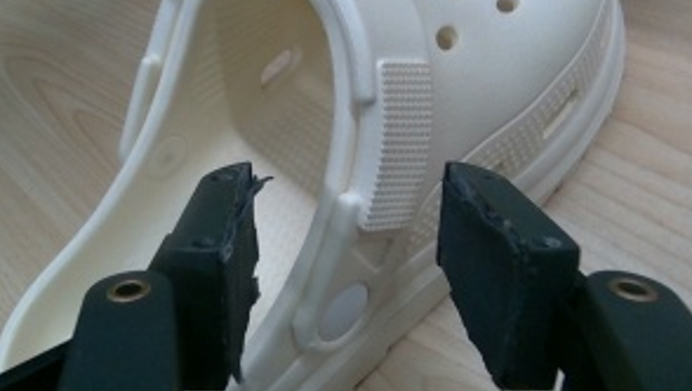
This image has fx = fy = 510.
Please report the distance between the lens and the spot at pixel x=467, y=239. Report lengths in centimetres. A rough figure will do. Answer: The range from the camera to the spot at pixel x=467, y=239 is 9 centimetres.
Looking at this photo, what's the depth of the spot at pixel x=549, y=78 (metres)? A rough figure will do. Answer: The spot at pixel x=549, y=78 has a depth from the camera of 0.14 metres.
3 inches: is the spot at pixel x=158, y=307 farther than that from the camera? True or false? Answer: False
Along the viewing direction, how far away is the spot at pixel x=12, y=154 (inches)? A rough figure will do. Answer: The spot at pixel x=12, y=154 has a depth from the camera of 10 inches.
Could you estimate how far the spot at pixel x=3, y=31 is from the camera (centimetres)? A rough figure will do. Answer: The spot at pixel x=3, y=31 appears at a camera distance of 32 centimetres.
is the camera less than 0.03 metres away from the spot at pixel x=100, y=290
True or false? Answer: False
